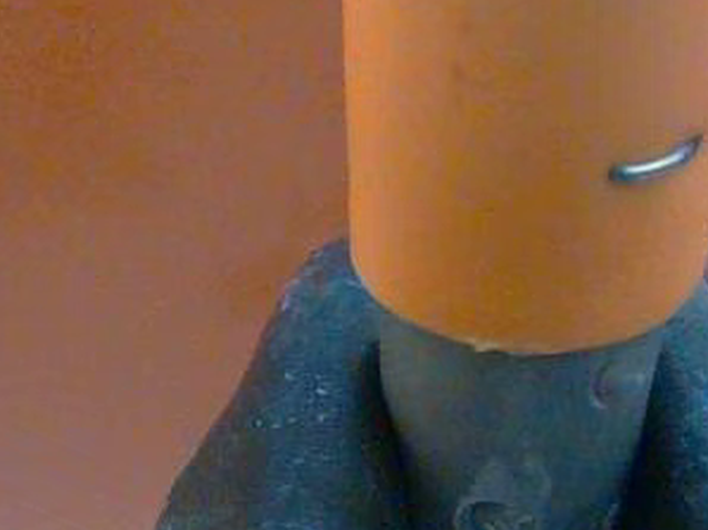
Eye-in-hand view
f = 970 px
Give the 3D distance separating the surface at (x=179, y=497) and the surface at (x=457, y=436). (Unit: m)
=> 0.02 m
How far off is the surface at (x=314, y=343) from the surface at (x=578, y=360)? (Unit: m)
=> 0.02 m
Report the depth value at the surface at (x=364, y=436). (Unit: m)
=> 0.07 m
What's the z-distance of the surface at (x=314, y=343) from the camera? (Unit: m)
=> 0.07 m
How far does the camera sit from the surface at (x=578, y=360)? (Unit: m)
=> 0.06 m
